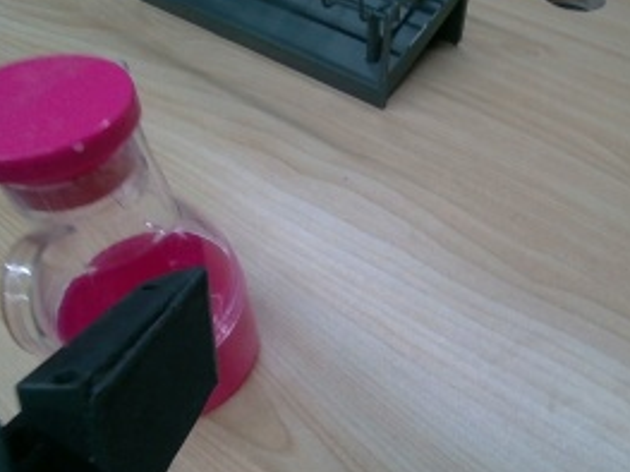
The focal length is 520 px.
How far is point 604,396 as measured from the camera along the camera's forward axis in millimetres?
186

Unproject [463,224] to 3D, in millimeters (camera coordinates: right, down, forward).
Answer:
(73, -6, 249)

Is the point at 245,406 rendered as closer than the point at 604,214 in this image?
Yes

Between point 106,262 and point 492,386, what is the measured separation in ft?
0.47

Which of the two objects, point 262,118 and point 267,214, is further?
point 262,118

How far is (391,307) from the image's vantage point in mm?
222

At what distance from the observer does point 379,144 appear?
0.29 m

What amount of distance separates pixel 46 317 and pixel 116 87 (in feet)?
0.21

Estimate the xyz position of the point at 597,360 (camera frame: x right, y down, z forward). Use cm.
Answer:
(11.4, 5.0, 19.6)

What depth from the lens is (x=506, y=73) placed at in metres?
0.33

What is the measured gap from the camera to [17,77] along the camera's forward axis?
0.14 metres

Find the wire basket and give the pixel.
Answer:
[358,25]

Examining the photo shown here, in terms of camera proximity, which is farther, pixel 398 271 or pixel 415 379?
pixel 398 271

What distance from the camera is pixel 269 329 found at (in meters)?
0.22

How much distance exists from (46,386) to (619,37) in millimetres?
417

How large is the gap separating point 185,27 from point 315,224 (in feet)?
0.71

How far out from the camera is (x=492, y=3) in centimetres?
39.3

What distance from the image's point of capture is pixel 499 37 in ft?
1.18

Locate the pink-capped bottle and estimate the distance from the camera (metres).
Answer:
[104,240], 0.140 metres
